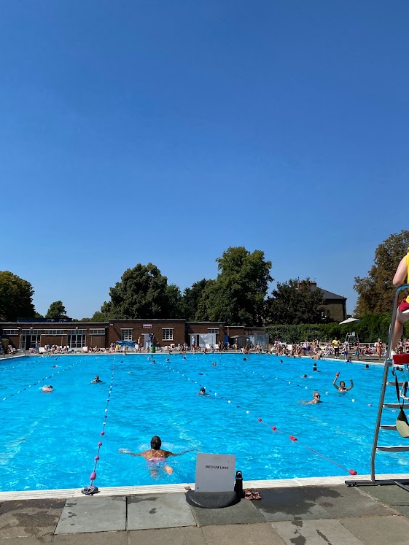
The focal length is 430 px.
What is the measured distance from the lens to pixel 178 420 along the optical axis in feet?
53.4

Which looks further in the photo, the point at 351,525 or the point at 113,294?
the point at 113,294

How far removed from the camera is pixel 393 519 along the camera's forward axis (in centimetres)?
490

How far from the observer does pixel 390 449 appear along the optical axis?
558 centimetres

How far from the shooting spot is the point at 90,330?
54.7 metres

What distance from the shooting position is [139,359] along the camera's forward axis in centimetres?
4305

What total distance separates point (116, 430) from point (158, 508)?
10.1 metres

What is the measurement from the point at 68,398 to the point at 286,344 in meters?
33.1

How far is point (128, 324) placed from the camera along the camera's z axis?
5552 centimetres

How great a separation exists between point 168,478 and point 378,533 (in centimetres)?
644

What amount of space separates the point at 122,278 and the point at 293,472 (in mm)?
58223

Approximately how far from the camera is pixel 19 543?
4.14 meters

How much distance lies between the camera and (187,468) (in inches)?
427

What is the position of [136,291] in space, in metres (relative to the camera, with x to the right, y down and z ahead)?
(-10.32, 2.92, 65.93)

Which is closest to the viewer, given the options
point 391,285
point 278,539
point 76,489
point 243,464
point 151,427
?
point 278,539

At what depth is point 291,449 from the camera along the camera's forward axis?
41.3 ft

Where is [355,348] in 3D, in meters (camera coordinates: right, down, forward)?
(13.88, 7.00, 40.65)

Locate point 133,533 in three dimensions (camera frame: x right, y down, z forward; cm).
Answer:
(-71, 260, 439)

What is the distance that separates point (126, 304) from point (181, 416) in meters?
49.2

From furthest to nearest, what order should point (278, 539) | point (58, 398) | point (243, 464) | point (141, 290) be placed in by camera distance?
point (141, 290) → point (58, 398) → point (243, 464) → point (278, 539)

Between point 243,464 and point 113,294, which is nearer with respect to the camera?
point 243,464

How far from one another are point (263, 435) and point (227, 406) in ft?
16.3

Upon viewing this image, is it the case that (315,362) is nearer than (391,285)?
Yes
